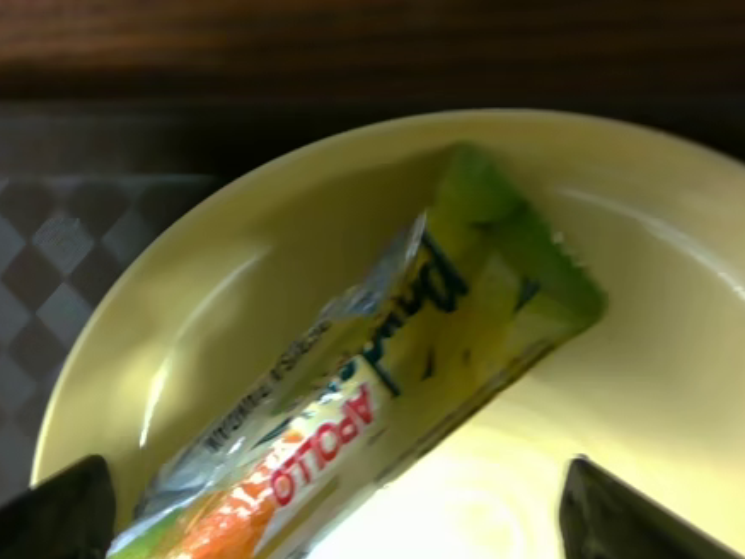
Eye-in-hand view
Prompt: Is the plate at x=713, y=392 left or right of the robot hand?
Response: right

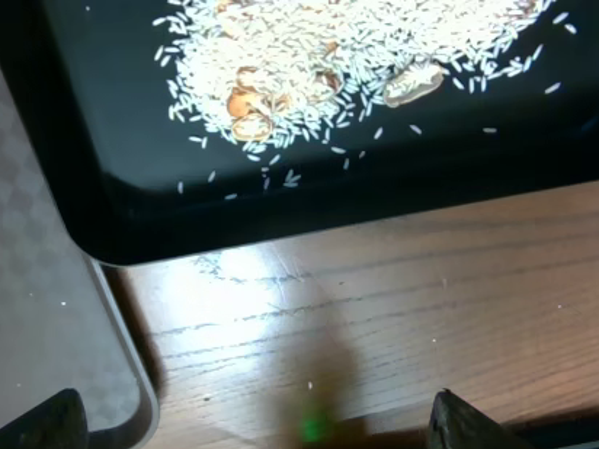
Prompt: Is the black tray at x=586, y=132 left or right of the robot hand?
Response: right

